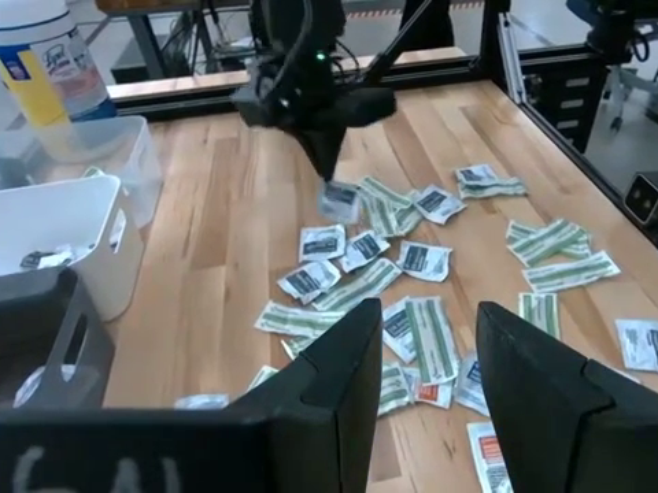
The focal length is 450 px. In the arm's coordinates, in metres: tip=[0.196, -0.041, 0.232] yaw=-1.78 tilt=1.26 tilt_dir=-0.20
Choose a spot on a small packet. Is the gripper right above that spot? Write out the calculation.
Small packet: pixel (422, 262)
Going straight down, the gripper lands: below the picture
Error right in the picture ≈ 0.008 m
Error up in the picture ≈ 0.280 m
Picture right, in the arm's axes = (cos(yaw), sin(yaw)) = (cos(-1.78), sin(-1.78)) = (-0.208, -0.978)
Picture up, in the arm's axes = (-sin(yaw), cos(yaw)) = (0.978, -0.208)
Move = error right · picture right + error up · picture up = 0.008 · (-0.208, -0.978) + 0.280 · (0.978, -0.208) = (0.272, -0.066) m
Target = tip + move = (0.196, -0.041) + (0.272, -0.066) = (0.468, -0.107) m
Length of the move = √(0.272² + (-0.066)²) = 0.280 m
Lined up (within 0.02 m)? 0.280 ≥ 0.02, so no
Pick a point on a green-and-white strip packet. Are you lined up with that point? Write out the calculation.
Green-and-white strip packet: pixel (380, 274)
Going straight down, the gripper lands: below the picture
Error right in the picture ≈ -0.035 m
Error up in the picture ≈ 0.262 m
Picture right, in the arm's axes = (cos(yaw), sin(yaw)) = (cos(-1.78), sin(-1.78)) = (-0.208, -0.978)
Picture up, in the arm's axes = (-sin(yaw), cos(yaw)) = (0.978, -0.208)
Move = error right · picture right + error up · picture up = -0.035 · (-0.208, -0.978) + 0.262 · (0.978, -0.208) = (0.264, -0.020) m
Target = tip + move = (0.196, -0.041) + (0.264, -0.020) = (0.460, -0.061) m
Length of the move = √(0.264² + (-0.020)²) = 0.265 m
Lined up (within 0.02 m)? 0.265 ≥ 0.02, so no
